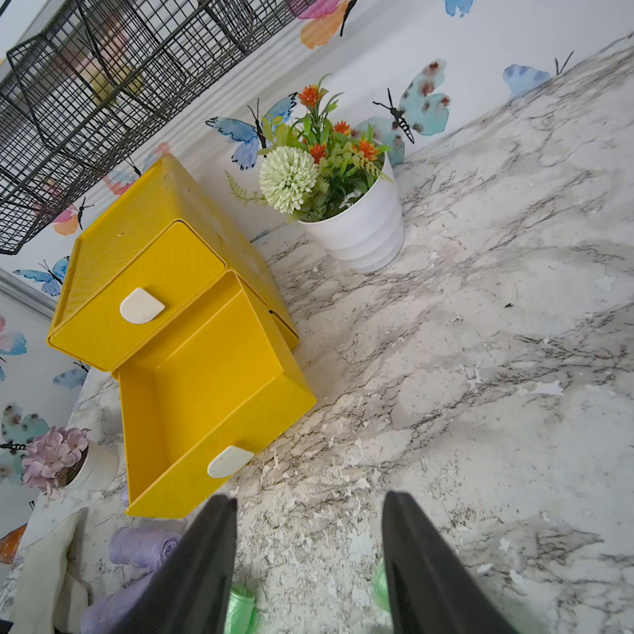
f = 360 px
With the gripper as reference, the yellow drawer at column 214, row 386 sits to the left.
The approach-axis offset between the TCP and the yellow drawer at column 214, row 386 is ten inches.
